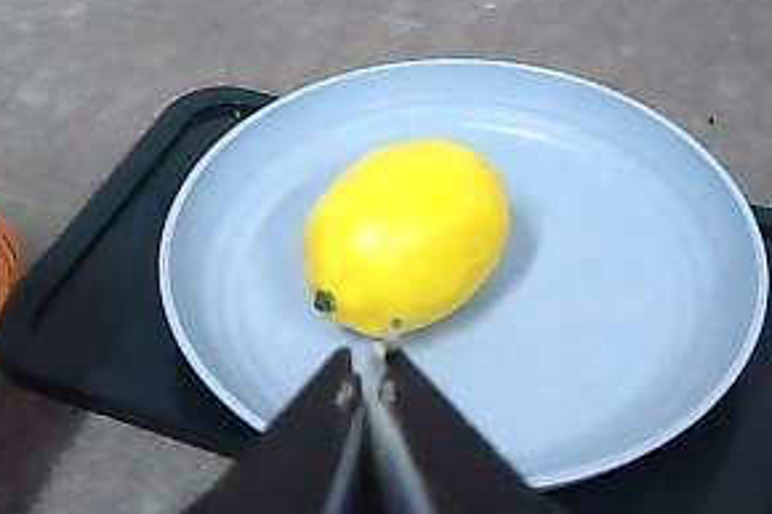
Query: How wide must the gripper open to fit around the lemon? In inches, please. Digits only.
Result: 2.8
